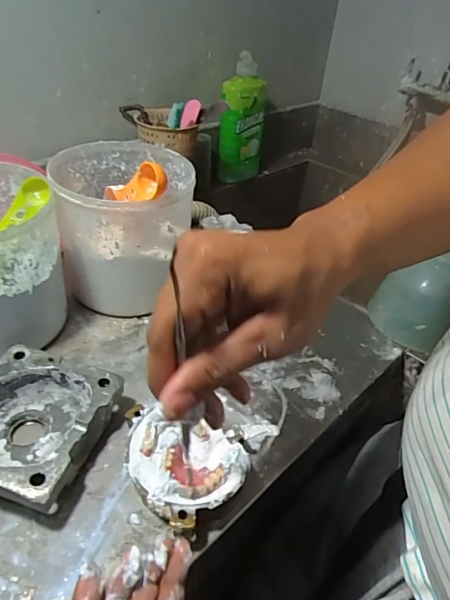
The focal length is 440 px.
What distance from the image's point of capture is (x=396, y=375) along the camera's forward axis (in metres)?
0.542

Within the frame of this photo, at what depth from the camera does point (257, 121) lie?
803 millimetres

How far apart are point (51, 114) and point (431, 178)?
1.724 feet

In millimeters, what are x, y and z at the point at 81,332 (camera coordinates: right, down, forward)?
(-165, 37, 504)

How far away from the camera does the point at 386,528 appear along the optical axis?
0.358 meters

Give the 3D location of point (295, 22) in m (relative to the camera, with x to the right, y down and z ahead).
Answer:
(0.177, -0.695, 1.102)

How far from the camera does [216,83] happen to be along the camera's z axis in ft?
2.641

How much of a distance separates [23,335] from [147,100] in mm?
457

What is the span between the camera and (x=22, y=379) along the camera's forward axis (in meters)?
0.404

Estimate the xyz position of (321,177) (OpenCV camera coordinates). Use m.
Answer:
(0.208, -0.265, 0.959)

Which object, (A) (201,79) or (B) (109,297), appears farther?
(A) (201,79)

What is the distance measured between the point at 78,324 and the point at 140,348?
0.268 ft

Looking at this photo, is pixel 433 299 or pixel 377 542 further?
pixel 433 299

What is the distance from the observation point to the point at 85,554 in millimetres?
319

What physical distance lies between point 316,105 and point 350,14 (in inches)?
7.37

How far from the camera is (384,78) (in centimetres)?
92.4

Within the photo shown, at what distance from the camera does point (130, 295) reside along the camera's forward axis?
502 mm

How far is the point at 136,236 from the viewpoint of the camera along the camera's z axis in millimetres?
456

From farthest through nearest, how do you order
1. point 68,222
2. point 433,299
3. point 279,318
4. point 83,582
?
point 433,299 → point 68,222 → point 83,582 → point 279,318

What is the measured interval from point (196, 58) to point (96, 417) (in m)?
0.632

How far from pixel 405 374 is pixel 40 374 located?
406 mm

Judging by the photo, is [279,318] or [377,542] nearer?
[279,318]

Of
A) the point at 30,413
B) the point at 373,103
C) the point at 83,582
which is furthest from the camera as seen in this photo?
the point at 373,103
